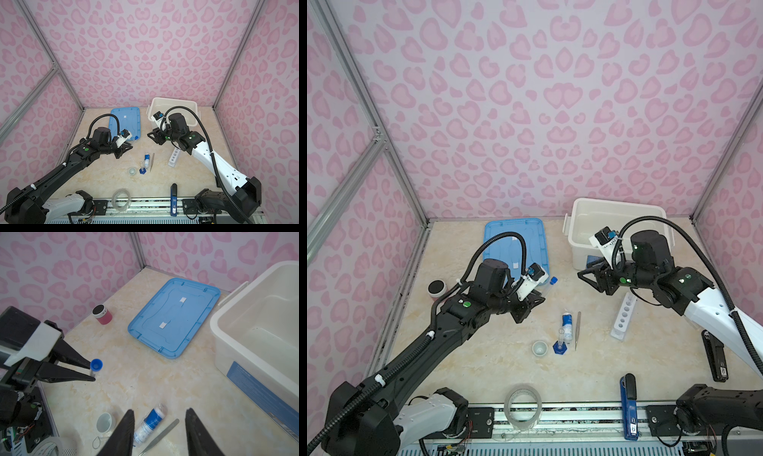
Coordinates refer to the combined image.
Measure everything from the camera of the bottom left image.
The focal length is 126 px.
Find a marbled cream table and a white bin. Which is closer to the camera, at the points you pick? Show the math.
Marbled cream table: at (155, 377), depth ≈ 38.8 cm
White bin: at (233, 340), depth ≈ 20.4 cm
Comparison: 20.4 < 38.8
Closer to the camera: white bin
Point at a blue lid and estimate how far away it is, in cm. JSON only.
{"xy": [174, 319], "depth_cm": 47.5}
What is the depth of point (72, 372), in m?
0.201
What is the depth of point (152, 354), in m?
0.431
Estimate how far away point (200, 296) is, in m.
0.502
